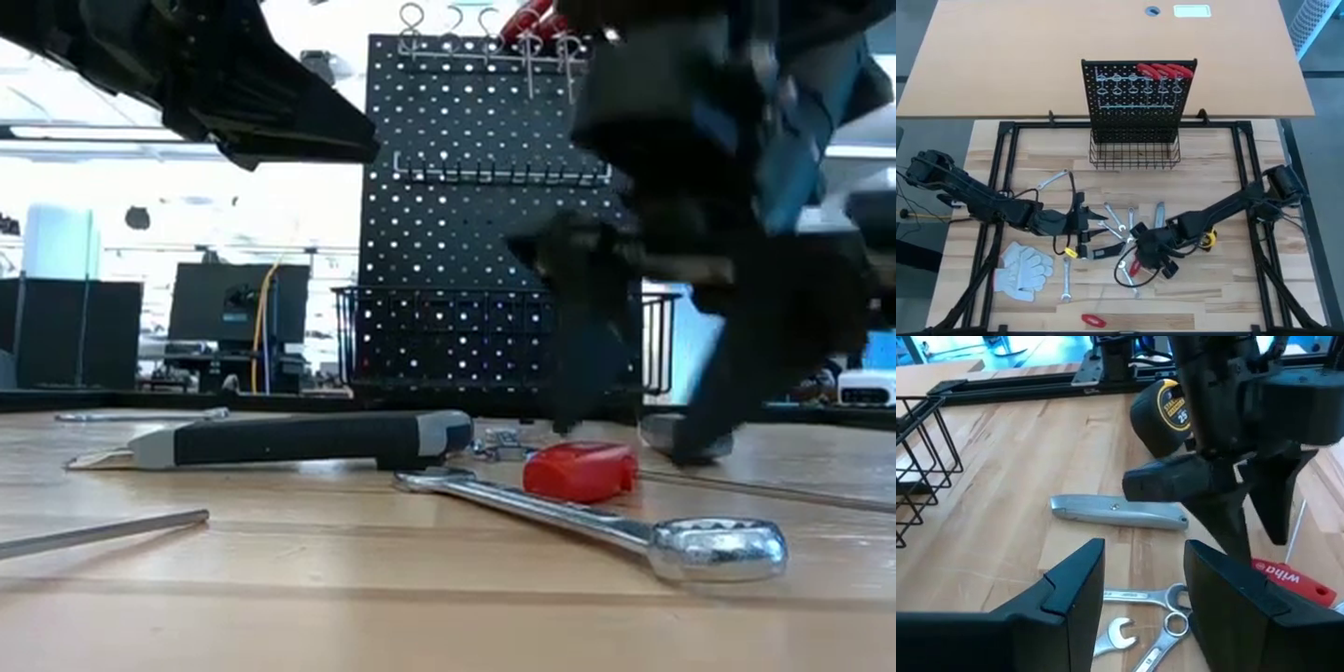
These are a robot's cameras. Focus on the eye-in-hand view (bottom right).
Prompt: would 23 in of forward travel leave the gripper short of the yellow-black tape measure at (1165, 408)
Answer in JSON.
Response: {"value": false}

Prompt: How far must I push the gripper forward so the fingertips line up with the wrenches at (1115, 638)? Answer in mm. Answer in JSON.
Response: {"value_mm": 91}

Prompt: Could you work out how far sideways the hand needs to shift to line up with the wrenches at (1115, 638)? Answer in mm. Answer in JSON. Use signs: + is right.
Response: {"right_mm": -10}

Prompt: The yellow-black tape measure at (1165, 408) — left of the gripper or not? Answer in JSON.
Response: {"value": false}

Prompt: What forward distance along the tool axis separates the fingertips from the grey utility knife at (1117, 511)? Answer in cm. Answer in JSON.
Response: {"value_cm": 19.8}

